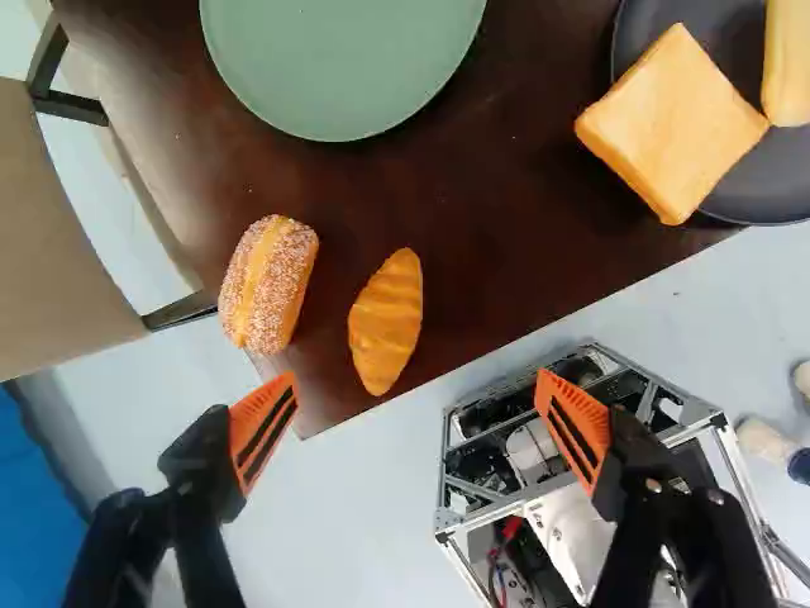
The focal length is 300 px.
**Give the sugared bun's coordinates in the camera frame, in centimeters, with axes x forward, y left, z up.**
25.6, 13.1, 2.1

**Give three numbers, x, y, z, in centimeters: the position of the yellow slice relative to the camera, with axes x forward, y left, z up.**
21.8, -18.9, 14.0

